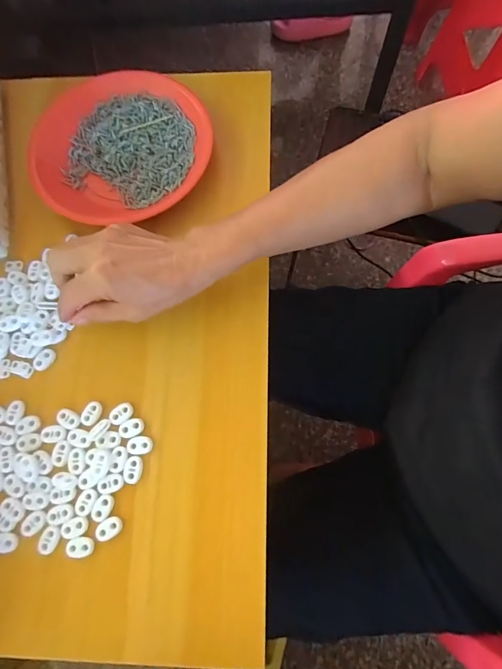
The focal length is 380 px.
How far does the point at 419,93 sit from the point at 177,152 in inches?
38.52

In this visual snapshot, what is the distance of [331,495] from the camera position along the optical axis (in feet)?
1.477

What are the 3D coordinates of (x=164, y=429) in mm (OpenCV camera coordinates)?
(-79, 86, 348)

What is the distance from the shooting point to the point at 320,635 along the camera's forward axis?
0.400m

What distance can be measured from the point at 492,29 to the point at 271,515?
53.36 inches

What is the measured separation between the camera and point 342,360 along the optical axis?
0.428 meters

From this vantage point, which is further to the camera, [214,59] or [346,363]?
[214,59]

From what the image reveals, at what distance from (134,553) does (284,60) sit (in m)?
1.330

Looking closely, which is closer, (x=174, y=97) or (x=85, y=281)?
(x=85, y=281)

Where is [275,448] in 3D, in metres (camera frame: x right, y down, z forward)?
(0.055, 0.251, 0.847)

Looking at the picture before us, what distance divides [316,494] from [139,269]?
327 millimetres

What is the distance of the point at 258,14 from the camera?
1.877 feet

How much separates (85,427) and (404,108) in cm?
118.5

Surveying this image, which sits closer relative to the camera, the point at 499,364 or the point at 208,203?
the point at 499,364

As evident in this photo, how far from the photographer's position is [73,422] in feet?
1.147

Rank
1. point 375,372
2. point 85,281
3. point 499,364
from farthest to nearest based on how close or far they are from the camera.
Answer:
point 375,372, point 85,281, point 499,364

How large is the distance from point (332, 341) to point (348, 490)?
17.6 cm

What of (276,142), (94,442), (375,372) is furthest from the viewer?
(276,142)

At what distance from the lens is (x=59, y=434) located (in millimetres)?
348

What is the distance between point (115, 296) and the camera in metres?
0.320

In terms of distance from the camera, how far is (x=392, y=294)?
478mm

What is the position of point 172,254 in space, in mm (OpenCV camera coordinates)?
(-67, -69, 326)

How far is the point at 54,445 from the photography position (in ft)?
1.134
